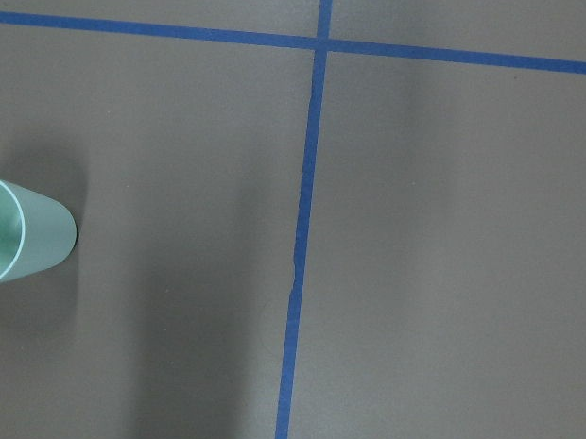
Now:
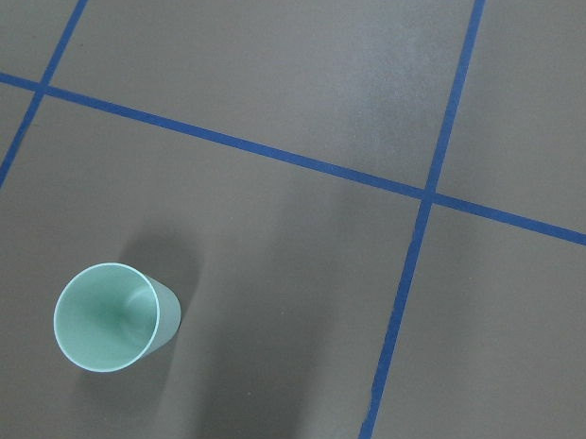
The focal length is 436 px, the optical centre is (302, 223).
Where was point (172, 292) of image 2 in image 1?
[60, 203]
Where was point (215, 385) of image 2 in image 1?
[129, 290]
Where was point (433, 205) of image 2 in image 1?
[328, 53]
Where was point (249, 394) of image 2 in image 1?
[167, 291]
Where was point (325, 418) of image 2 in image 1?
[251, 298]
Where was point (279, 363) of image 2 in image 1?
[193, 254]
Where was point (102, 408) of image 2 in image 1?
[16, 338]
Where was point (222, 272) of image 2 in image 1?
[111, 172]
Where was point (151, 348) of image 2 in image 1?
[34, 259]
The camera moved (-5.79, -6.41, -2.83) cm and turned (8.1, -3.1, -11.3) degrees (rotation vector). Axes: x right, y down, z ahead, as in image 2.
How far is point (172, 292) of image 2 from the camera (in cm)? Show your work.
In image 1: (60, 203)
Lens distortion: small
Without the rotation = (60, 203) rotated by (-8.1, 3.1, 11.3) degrees = (93, 221)
Disparity in x = 93 - 172 = -79 px
Pixels from centre = 93 - 302 = -209 px
Depth = (focal length · move right - pixels from centre · move ahead) / disparity = (436 · (-5.79) - (-209) · (-2.83)) / (-79) = (-2524.44 - 591.47) / (-79) = -3115.91 / (-79) = 39.4 cm
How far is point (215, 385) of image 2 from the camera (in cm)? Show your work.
In image 1: (129, 290)
Lens distortion: small
Without the rotation = (129, 290) rotated by (-8.1, 3.1, 11.3) degrees = (136, 319)
Disparity in x = 136 - 215 = -79 px
Pixels from centre = 136 - 302 = -166 px
Depth = (focal length · move right - pixels from centre · move ahead) / disparity = (436 · (-5.79) - (-166) · (-2.83)) / (-79) = (-2524.44 - 469.78) / (-79) = -2994.22 / (-79) = 37.9 cm
